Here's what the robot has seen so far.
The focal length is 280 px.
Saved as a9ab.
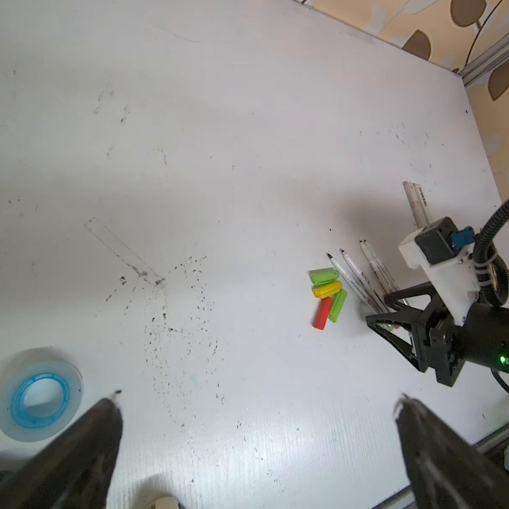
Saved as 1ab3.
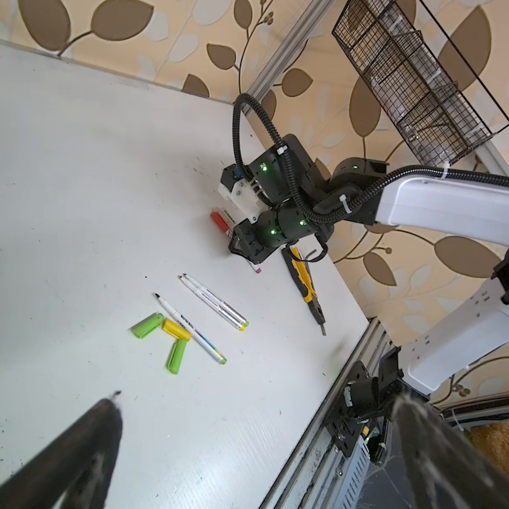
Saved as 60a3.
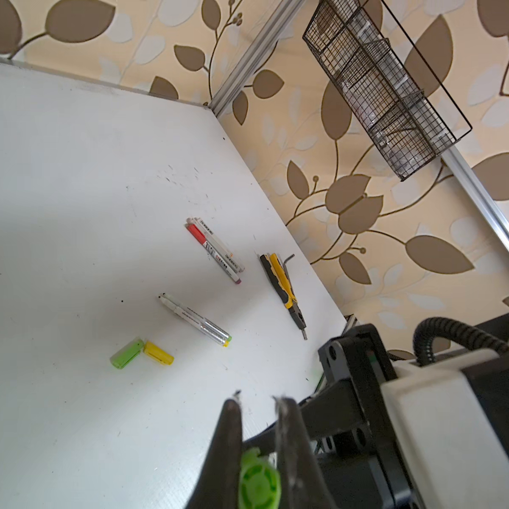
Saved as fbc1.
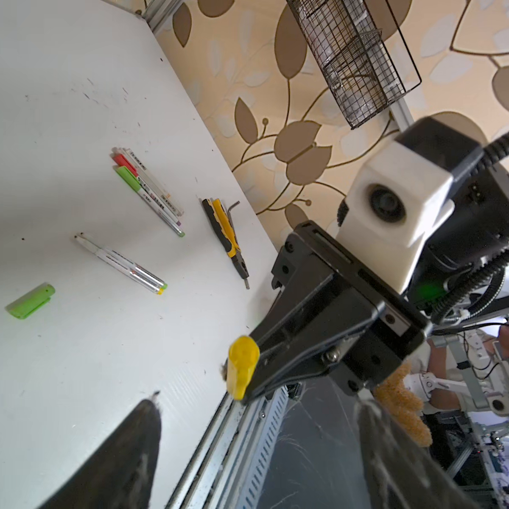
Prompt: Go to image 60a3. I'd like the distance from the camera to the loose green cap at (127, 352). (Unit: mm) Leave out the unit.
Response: 344

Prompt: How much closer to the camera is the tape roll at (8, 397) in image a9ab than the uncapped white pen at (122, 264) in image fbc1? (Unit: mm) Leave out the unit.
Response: 174

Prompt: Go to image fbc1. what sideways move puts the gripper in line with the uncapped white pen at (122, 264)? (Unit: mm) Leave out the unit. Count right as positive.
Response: -179

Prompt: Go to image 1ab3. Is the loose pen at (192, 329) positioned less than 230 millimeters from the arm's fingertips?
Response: No.

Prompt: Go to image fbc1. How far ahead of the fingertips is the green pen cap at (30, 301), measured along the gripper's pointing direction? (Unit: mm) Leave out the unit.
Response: 174

